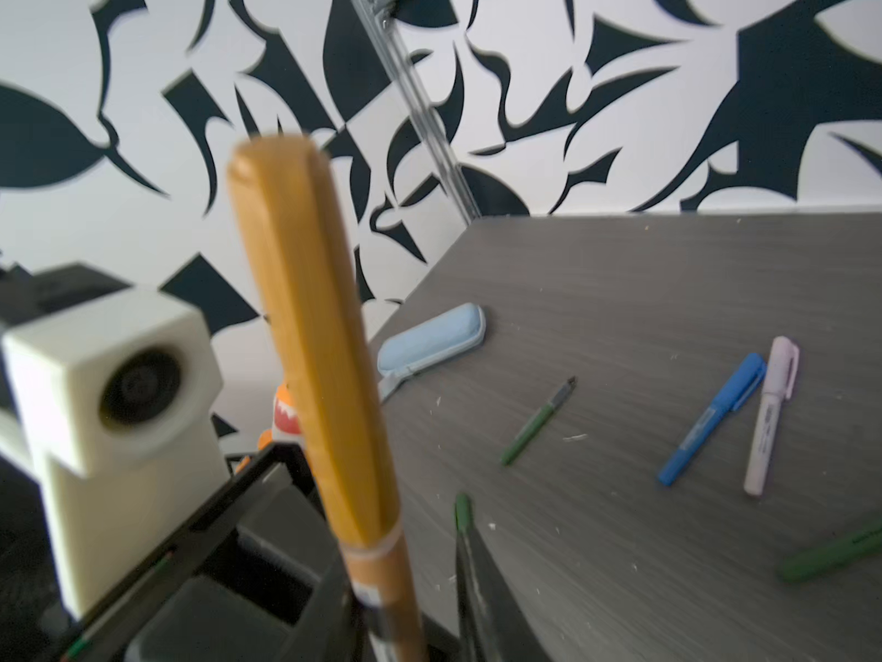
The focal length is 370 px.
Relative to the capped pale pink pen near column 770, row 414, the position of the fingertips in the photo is lower.
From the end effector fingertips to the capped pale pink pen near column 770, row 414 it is 0.343 metres.
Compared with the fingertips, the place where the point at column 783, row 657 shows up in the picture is lower.
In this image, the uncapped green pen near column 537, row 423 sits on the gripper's right.
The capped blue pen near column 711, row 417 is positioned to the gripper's right.
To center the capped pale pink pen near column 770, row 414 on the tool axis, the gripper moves 0.278 metres right and 0.096 metres down.
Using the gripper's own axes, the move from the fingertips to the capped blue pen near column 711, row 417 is 0.247 metres right, 0.113 metres down and 0.192 metres forward.
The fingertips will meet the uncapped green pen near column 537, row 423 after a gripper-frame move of 0.127 metres right, 0.176 metres down and 0.261 metres forward.
